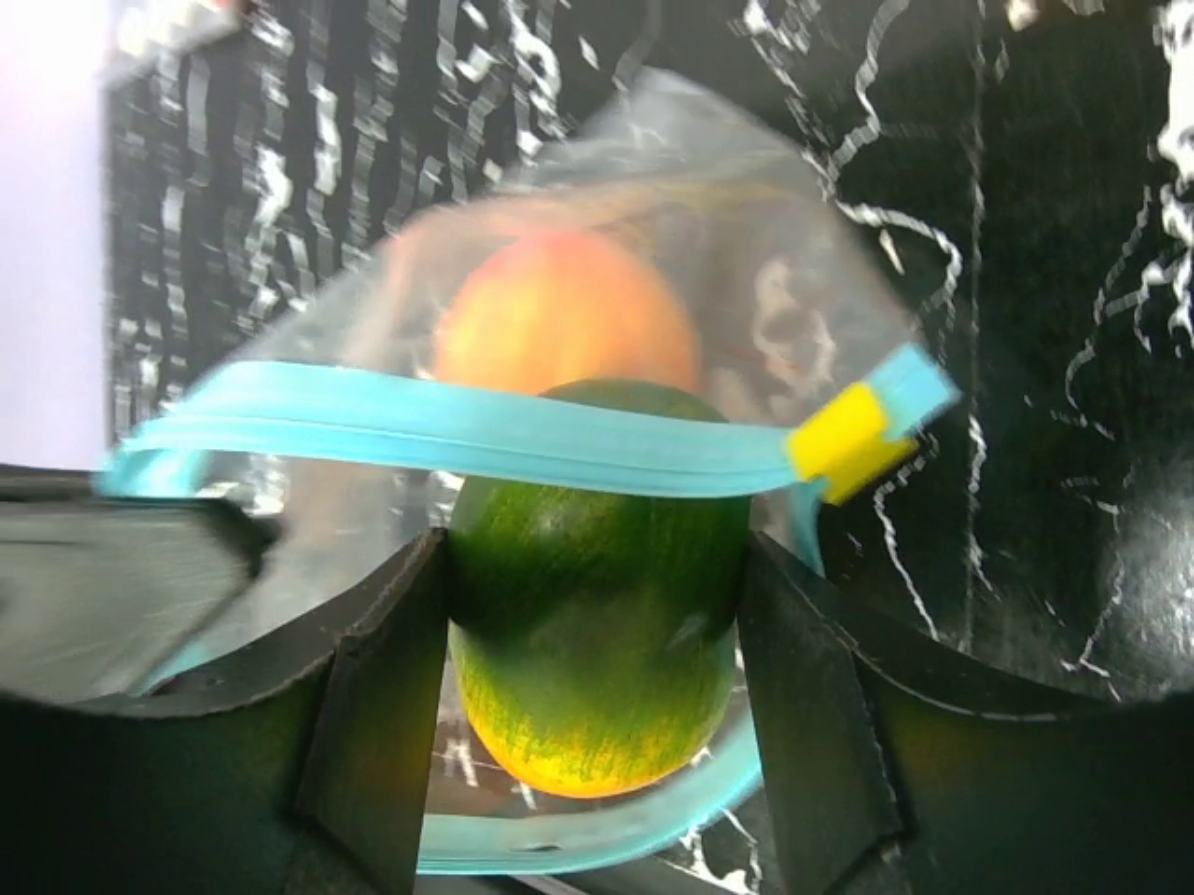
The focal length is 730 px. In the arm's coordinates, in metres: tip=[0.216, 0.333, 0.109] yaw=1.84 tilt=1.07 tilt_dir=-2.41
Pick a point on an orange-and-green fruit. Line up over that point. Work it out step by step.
Orange-and-green fruit: pixel (594, 597)
Going straight down, the gripper lands at: (595, 550)
Gap right in the image ≈ 0.015 m
Gap up in the image ≈ -0.005 m
Image right, in the arm's axes = (cos(yaw), sin(yaw)) = (cos(1.84), sin(1.84)) = (-0.266, 0.964)
Image up, in the arm's axes = (-sin(yaw), cos(yaw)) = (-0.964, -0.266)
Move = gap right × image right + gap up × image up = 0.015 × (-0.266, 0.964) + (-0.005) × (-0.964, -0.266) = (0.001, 0.016) m
Goal = tip + move = (0.216, 0.333) + (0.001, 0.016) = (0.217, 0.349) m
Distance to move = √(0.001² + 0.016²) = 0.016 m
Lined up to begin with (within 0.02 m)? 0.016 < 0.02, so yes
